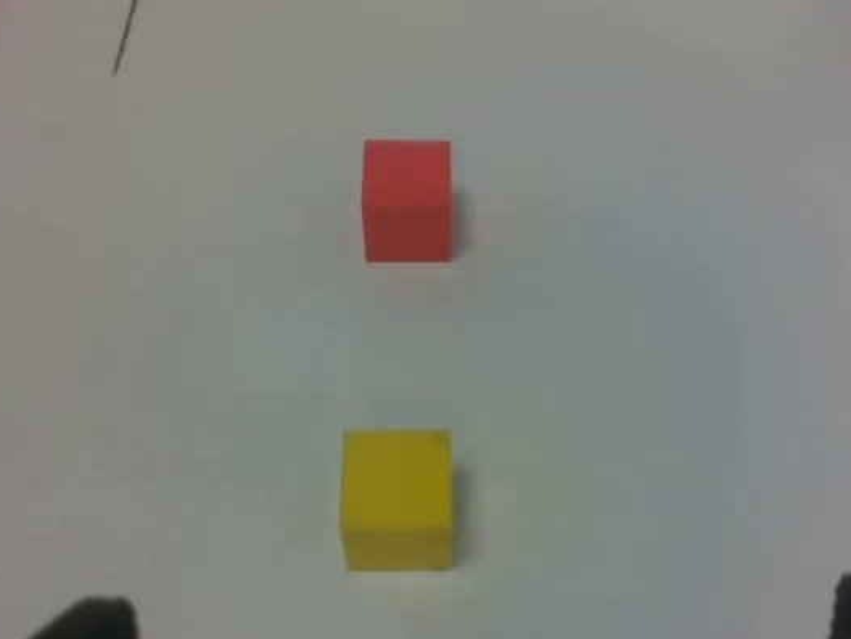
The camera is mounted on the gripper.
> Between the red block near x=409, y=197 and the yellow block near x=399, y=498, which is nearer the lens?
The yellow block
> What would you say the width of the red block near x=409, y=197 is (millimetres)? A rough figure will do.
39 millimeters
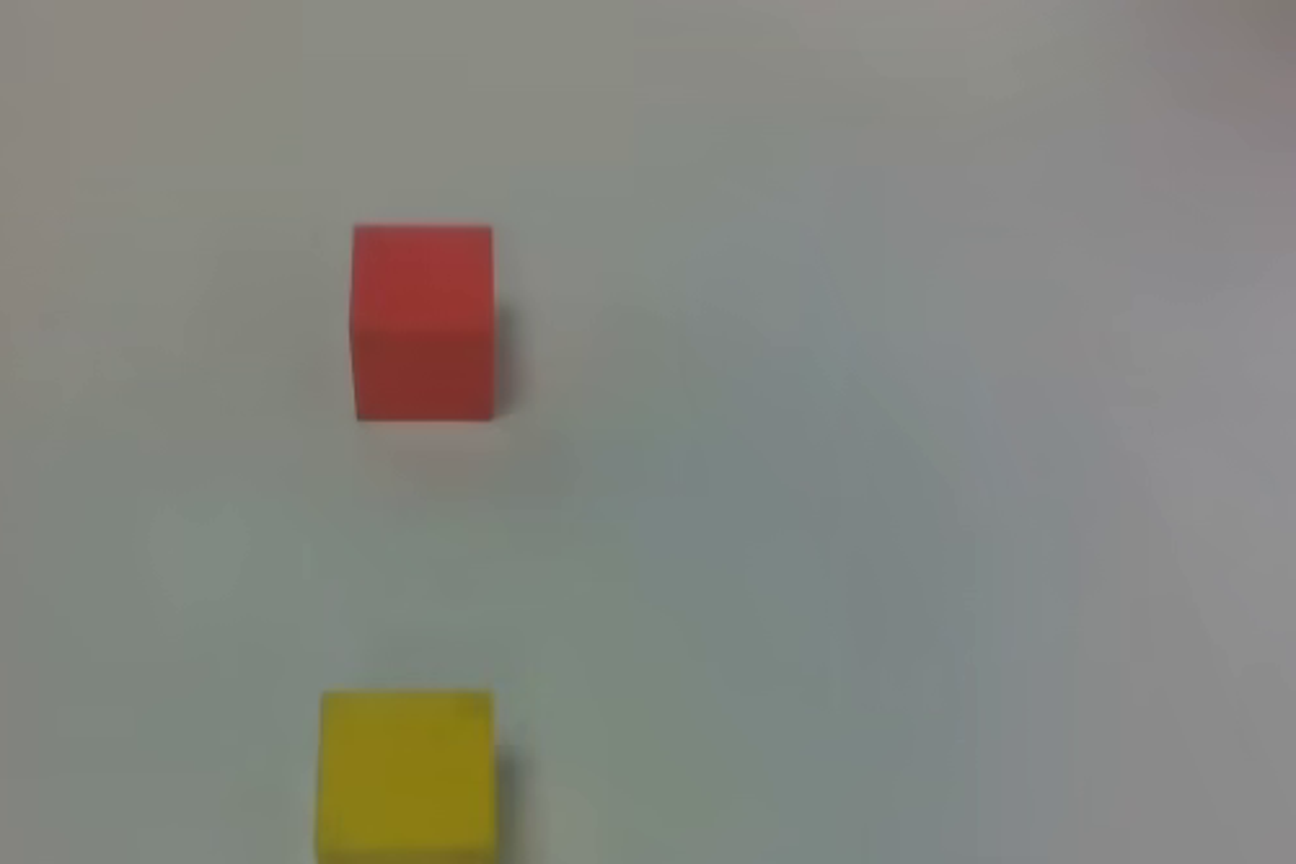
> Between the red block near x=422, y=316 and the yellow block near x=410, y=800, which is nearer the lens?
The yellow block
